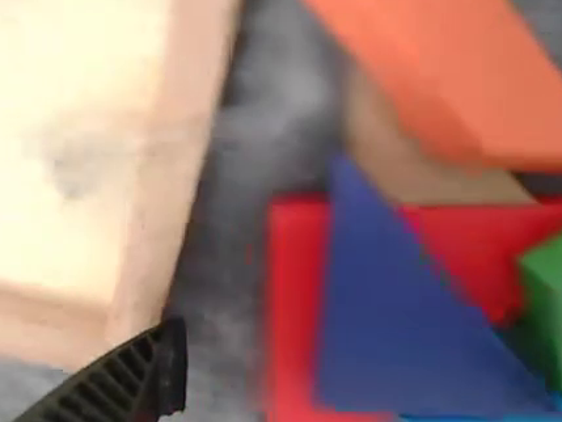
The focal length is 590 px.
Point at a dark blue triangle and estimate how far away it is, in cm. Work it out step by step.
Pixel: (406, 349)
Opposite edges: (318, 394), (447, 284)
Size in pixels = sqrt((447 - 318)^2 + (394 - 284)^2) = 170 px
Actual size: about 3.1 cm
Depth = focal length * actual size / size in pixels = 590 * 3.1 / 170 = 10.8 cm
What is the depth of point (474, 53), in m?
0.092
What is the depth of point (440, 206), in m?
0.107
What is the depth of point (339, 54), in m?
0.105
